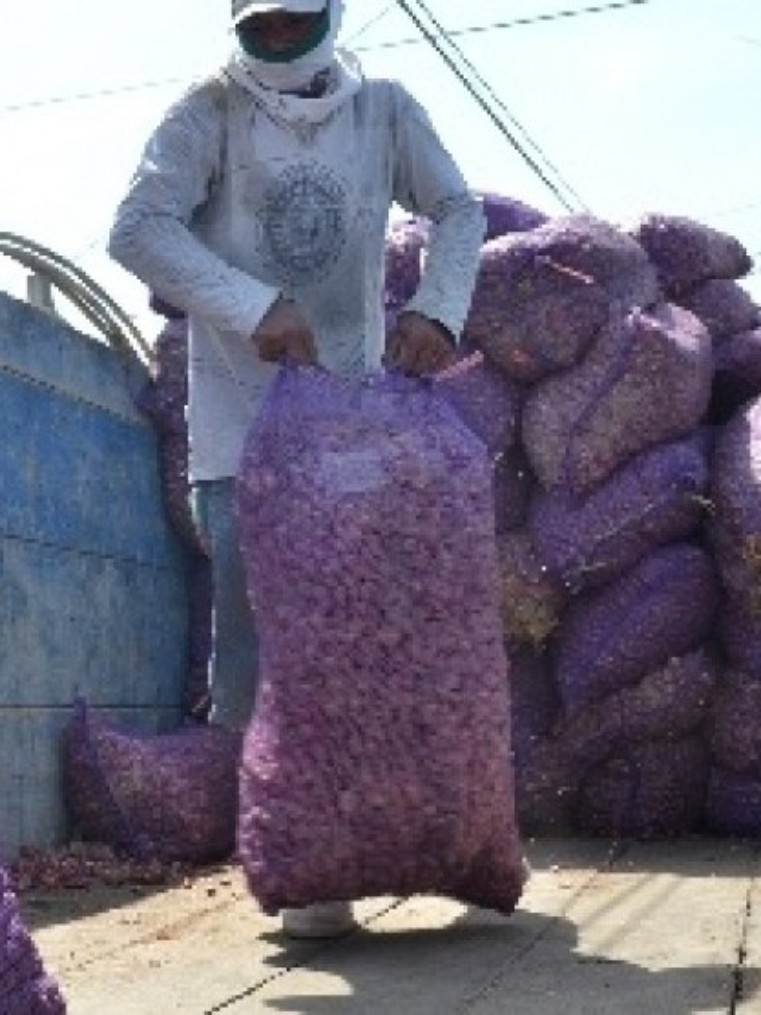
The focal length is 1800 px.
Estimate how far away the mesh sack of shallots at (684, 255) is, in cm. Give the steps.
Edges: (630, 231), (752, 267)
Real span ≈ 32.3 cm
Span in pixels = sqrt((752 - 630)^2 + (267 - 231)^2) = 127 px
Depth = focal length * real span / span in pixels = 1800 * 32.3 / 127 = 457.8 cm
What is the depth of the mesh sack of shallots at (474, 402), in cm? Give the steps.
Edges: (452, 364), (516, 443)
Real span ≈ 25.0 cm
Span in pixels = sqrt((516 - 452)^2 + (443 - 364)^2) = 102 px
Depth = focal length * real span / span in pixels = 1800 * 25.0 / 102 = 441.2 cm
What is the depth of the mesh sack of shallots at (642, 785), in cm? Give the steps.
Edges: (581, 786), (706, 786)
Real span ≈ 29.0 cm
Span in pixels = 706 - 581 = 125 px
Depth = focal length * real span / span in pixels = 1800 * 29.0 / 125 = 417.6 cm
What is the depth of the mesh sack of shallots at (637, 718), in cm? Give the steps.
Edges: (556, 742), (716, 682)
Real span ≈ 39.4 cm
Span in pixels = sqrt((716 - 556)^2 + (742 - 682)^2) = 171 px
Depth = focal length * real span / span in pixels = 1800 * 39.4 / 171 = 414.7 cm
